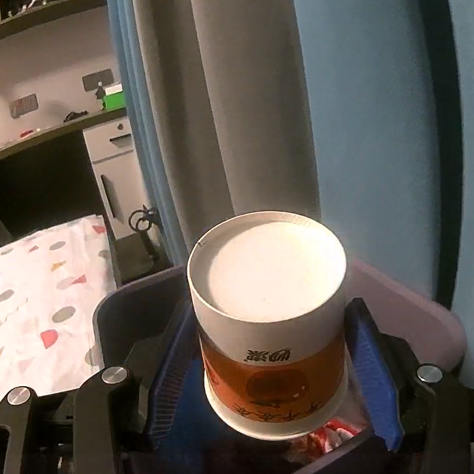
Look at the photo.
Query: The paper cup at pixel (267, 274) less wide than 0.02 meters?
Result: Nope
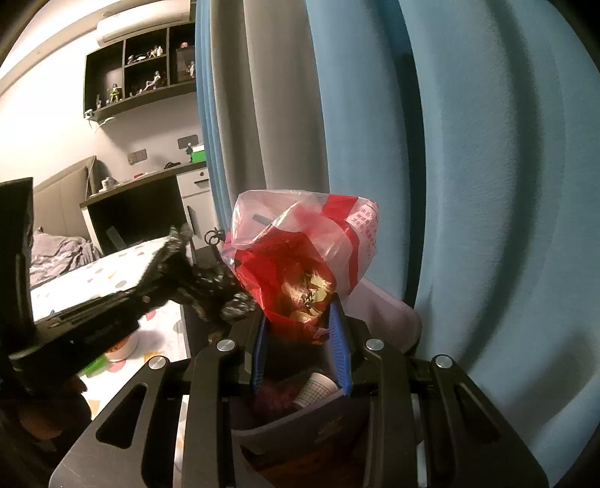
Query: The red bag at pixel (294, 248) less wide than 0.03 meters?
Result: Nope
